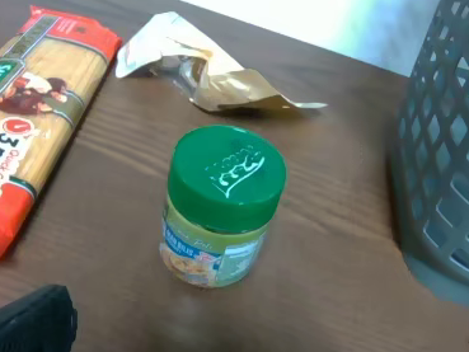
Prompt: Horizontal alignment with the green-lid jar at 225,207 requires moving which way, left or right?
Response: Pretty sure it's left.

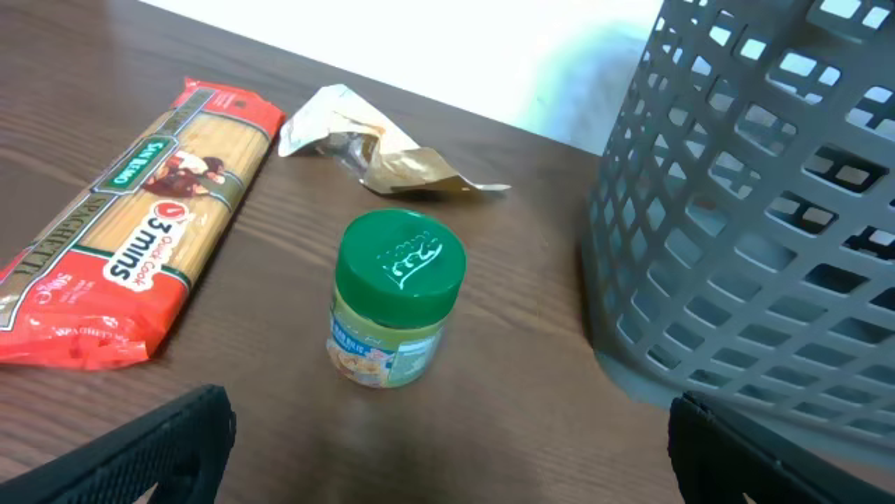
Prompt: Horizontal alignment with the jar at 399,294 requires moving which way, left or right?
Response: Pretty sure it's left.

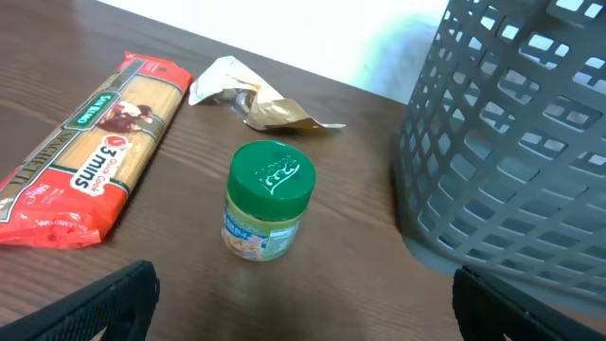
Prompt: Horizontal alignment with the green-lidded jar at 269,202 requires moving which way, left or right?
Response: Pretty sure it's left.

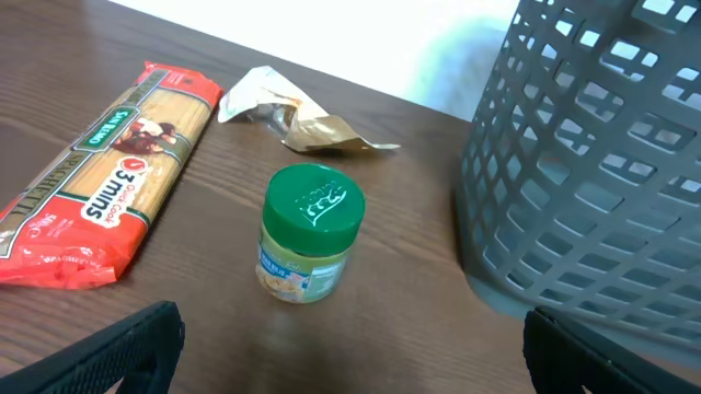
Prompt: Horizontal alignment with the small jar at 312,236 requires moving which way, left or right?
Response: Pretty sure it's left.

